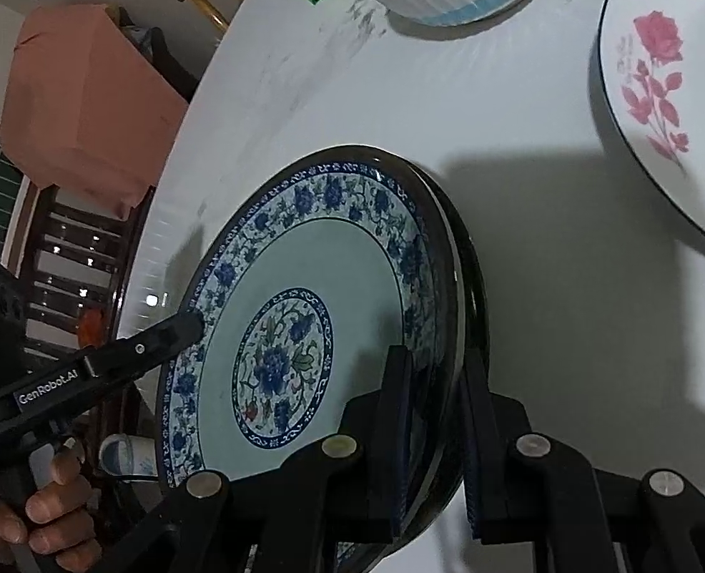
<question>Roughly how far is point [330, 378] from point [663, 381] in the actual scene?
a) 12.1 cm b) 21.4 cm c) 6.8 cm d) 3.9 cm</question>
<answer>a</answer>
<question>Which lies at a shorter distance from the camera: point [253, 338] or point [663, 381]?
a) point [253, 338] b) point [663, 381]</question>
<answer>b</answer>
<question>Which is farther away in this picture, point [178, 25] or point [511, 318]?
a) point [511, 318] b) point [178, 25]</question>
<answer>b</answer>
